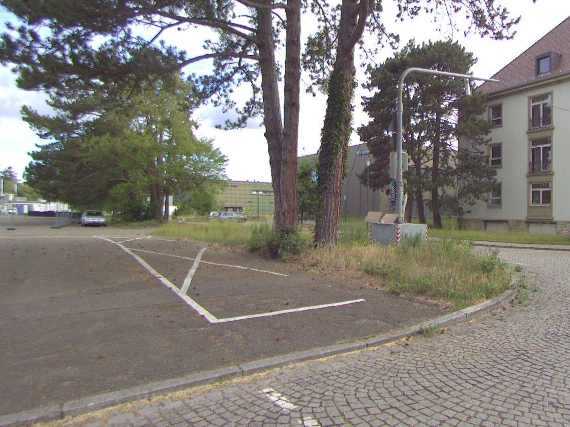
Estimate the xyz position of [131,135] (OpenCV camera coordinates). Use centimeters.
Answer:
(-1282, -632, 3666)

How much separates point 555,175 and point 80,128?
44.6 metres

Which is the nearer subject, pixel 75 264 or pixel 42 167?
pixel 75 264

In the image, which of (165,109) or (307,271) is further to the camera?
(165,109)

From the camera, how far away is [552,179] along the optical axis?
31.3 m

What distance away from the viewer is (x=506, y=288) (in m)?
7.49

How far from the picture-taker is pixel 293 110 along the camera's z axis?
39.9 feet

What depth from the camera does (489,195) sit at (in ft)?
120

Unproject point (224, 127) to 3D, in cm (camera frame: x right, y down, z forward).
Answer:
(-253, -353, 1813)

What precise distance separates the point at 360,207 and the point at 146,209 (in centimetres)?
2577

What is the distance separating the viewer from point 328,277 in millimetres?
8643

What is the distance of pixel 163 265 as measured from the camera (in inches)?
400

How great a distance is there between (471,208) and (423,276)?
3493cm

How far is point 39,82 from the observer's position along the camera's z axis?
395 inches

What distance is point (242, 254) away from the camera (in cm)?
1191

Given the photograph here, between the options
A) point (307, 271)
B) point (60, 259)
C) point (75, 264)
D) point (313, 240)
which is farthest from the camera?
point (313, 240)

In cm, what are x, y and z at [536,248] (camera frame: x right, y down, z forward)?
(1046, 142, 1645)

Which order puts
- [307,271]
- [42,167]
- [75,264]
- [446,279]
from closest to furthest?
[446,279] → [307,271] → [75,264] → [42,167]

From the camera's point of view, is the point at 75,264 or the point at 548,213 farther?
the point at 548,213

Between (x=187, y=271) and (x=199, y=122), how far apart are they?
37.9 m

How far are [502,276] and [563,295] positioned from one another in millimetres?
1191

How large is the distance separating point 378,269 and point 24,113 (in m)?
43.8

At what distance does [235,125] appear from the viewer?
18.0 metres
